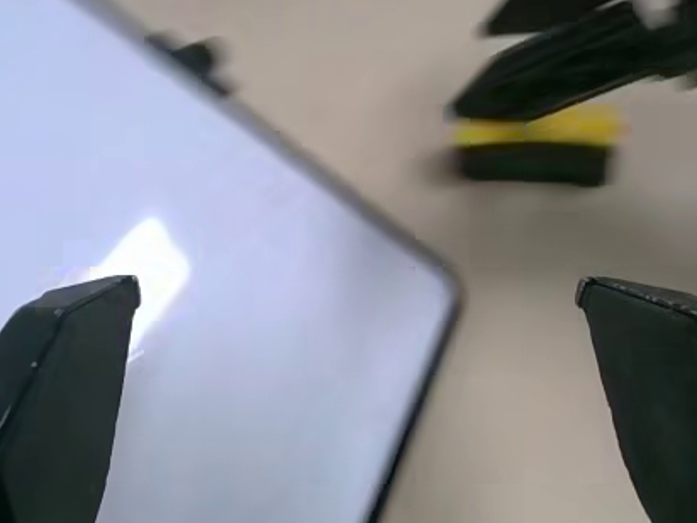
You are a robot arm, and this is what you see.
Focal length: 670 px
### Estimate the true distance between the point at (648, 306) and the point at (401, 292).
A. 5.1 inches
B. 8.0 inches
A. 5.1 inches

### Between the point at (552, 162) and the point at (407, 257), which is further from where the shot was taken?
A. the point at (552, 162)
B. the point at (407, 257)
A. the point at (552, 162)

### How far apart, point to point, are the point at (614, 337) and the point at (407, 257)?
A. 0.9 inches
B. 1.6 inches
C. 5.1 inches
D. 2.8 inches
C. 5.1 inches

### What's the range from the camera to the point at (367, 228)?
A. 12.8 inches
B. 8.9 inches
B. 8.9 inches

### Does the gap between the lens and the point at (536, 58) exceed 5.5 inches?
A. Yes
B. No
A. Yes

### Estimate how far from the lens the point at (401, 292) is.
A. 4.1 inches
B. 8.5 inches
B. 8.5 inches

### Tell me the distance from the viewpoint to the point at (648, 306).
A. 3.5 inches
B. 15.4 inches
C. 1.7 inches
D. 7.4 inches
A. 3.5 inches

